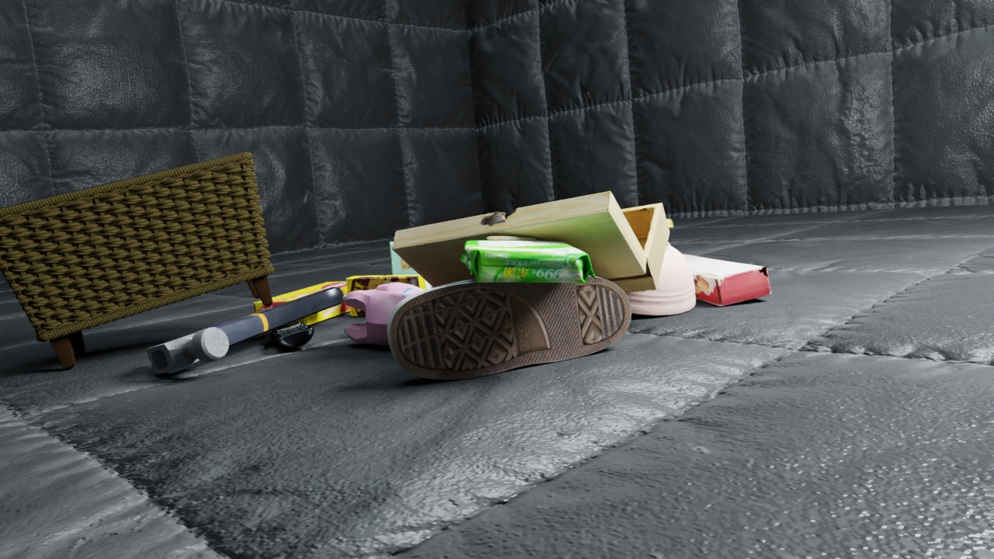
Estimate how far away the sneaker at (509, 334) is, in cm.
71.7
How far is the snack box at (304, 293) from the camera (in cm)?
113.8
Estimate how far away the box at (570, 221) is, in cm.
81.9
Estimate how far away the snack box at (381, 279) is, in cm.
106.6
